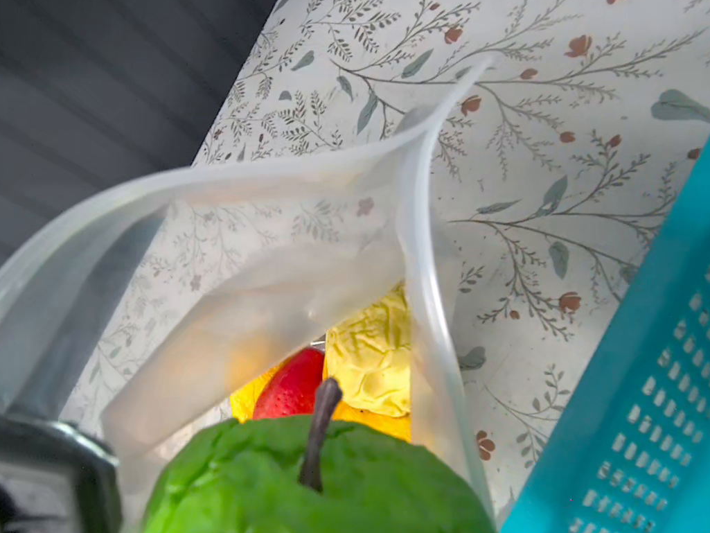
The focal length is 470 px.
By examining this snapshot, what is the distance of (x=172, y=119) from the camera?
1.970 feet

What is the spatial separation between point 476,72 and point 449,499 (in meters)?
0.340

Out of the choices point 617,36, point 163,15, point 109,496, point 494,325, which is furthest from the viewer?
point 163,15

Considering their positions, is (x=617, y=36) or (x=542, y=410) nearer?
(x=542, y=410)

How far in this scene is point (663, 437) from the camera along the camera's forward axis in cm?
18.6

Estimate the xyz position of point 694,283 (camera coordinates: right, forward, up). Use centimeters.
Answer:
(11.3, 16.5, -0.6)

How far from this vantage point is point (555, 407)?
260mm

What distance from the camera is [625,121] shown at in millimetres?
301

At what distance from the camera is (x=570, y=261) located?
28.6cm

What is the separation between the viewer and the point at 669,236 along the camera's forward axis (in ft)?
0.544

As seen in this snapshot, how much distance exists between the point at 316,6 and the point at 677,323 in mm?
491

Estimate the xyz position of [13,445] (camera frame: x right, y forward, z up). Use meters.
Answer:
(-0.049, 0.062, -0.024)

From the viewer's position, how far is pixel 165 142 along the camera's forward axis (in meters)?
0.603

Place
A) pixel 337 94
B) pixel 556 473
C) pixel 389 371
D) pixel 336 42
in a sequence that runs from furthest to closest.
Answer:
pixel 336 42 → pixel 337 94 → pixel 389 371 → pixel 556 473

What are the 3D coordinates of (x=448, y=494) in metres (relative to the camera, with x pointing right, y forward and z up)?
(0.015, 0.077, -0.036)

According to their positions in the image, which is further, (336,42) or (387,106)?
(336,42)

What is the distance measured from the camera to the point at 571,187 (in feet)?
0.995

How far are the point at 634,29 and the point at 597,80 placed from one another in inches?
1.40

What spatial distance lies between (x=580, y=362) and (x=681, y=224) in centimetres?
11.6

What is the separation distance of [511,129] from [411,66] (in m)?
0.122

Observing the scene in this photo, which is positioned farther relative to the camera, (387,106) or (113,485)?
(387,106)

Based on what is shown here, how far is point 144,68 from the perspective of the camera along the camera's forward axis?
1.839 feet

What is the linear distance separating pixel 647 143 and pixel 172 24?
518 mm
